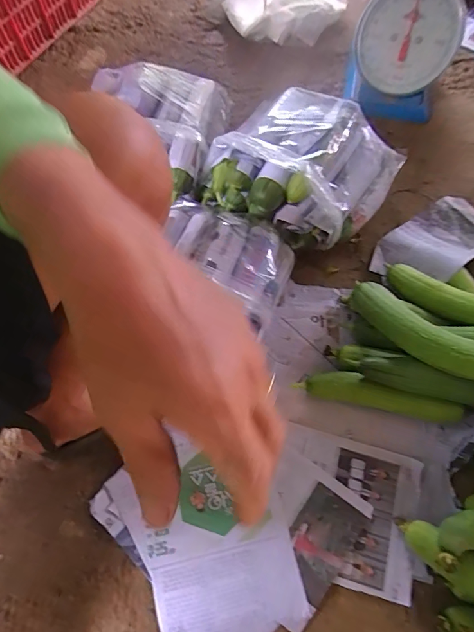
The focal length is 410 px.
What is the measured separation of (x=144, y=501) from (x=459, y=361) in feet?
1.656

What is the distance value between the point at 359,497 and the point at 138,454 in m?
0.516

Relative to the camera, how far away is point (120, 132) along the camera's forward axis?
0.349m

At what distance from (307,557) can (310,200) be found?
1.775 feet

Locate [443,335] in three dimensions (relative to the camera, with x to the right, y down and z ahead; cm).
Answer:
(28.8, 2.8, 58.8)

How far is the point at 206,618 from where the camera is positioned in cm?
53.4

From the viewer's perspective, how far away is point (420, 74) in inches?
35.43

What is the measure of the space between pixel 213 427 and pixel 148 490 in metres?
0.053

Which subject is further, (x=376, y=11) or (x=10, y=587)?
(x=376, y=11)

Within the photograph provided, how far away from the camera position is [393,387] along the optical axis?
620mm

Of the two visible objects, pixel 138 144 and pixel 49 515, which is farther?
pixel 49 515

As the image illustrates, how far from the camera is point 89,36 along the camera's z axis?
1.131m

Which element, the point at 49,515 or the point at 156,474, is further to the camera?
the point at 49,515

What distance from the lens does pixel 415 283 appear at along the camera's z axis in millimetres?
717

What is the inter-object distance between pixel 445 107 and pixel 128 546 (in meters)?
1.089

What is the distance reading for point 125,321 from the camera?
0.582 ft

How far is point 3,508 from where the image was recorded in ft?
1.959

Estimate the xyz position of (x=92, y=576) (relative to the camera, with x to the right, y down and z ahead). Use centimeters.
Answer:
(-20.7, 37.0, 55.7)

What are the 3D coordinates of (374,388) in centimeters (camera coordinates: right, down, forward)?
(20.7, 11.1, 62.9)

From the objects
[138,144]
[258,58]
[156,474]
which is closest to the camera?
[156,474]

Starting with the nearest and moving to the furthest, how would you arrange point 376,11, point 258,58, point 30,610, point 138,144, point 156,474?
point 156,474
point 138,144
point 30,610
point 376,11
point 258,58

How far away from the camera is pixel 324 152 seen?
674mm

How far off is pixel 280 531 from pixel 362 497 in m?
0.131
